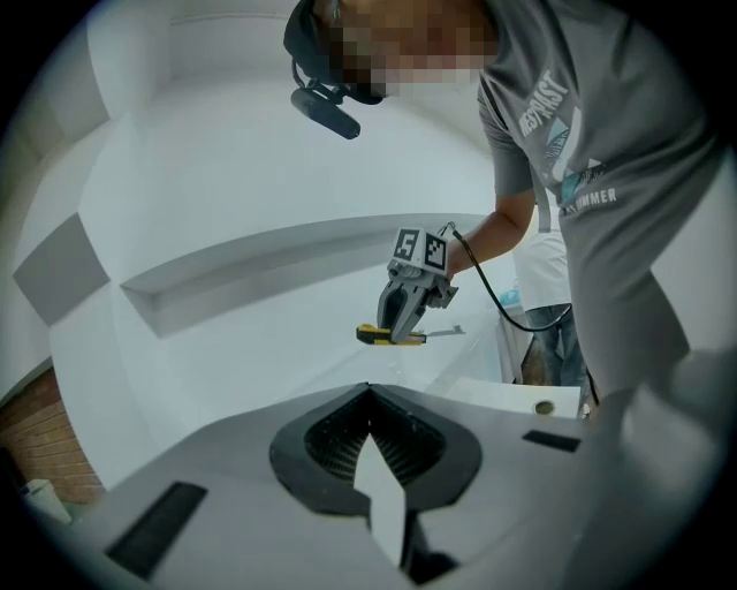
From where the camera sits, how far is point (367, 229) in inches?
26.17

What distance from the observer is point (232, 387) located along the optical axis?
0.39m

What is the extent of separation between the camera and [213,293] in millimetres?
415

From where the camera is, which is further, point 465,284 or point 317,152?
point 465,284

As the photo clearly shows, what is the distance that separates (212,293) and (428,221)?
3.121ft

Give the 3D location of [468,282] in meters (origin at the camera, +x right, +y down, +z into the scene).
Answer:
(0.601, -0.075, 0.970)

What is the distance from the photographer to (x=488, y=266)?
3.788 ft

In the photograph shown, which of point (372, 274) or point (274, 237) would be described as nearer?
point (274, 237)

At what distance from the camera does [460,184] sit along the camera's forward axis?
98.2 centimetres

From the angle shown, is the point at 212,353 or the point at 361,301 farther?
the point at 361,301

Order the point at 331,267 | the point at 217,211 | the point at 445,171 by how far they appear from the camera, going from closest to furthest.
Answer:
the point at 217,211, the point at 331,267, the point at 445,171

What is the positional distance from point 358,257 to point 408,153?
68.1 cm

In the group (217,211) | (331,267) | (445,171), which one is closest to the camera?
(217,211)

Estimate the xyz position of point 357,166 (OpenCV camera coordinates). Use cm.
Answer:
(-4.4, -50.0, 58.4)

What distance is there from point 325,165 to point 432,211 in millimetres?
518

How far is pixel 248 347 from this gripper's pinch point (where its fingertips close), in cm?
50.0

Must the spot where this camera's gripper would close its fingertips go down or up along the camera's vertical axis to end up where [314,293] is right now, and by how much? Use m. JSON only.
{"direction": "up", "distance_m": 0.060}

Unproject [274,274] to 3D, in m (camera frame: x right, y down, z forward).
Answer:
(-0.301, -0.065, 0.513)

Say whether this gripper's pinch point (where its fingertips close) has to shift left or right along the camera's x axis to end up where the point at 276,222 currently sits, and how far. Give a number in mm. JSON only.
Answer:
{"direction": "left", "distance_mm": 261}

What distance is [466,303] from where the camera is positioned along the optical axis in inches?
36.66

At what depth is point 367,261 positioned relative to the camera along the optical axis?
2.194ft

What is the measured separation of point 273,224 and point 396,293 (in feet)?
1.25

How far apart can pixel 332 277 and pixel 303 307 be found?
143mm

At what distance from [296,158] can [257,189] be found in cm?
18.4

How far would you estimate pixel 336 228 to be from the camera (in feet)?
1.86

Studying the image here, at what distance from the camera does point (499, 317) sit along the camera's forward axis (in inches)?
43.55

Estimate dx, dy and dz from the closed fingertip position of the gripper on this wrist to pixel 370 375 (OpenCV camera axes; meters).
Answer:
(-0.004, 0.238, 0.490)
